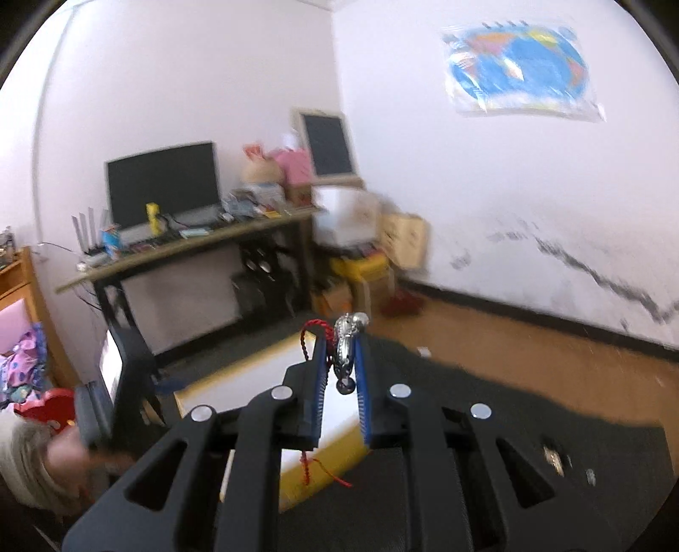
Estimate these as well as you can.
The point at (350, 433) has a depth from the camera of 32.5 centimetres.
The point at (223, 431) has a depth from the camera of 6.7 centimetres.
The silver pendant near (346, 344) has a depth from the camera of 11.6 centimetres.
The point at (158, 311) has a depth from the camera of 120.8 centimetres.
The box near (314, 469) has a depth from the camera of 29.1 centimetres.
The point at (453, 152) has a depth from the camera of 136.0 centimetres.
